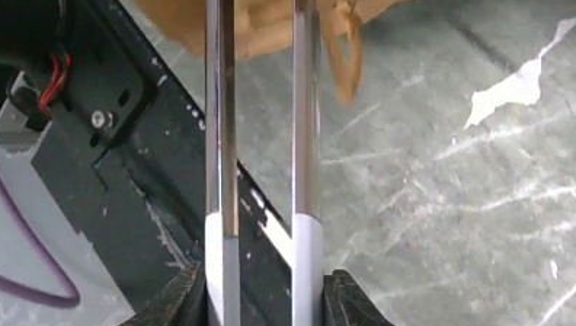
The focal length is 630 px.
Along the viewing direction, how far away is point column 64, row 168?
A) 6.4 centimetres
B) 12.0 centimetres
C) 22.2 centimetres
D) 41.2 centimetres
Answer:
D
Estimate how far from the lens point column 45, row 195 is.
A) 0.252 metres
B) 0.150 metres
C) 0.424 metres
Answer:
C
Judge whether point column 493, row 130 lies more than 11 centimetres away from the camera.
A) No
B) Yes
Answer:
B
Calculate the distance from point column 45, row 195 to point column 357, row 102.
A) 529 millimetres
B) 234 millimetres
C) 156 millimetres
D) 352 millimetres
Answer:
B
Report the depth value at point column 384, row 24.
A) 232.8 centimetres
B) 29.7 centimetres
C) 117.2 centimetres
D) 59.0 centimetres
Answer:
B
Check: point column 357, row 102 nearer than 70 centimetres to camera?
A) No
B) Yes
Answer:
B
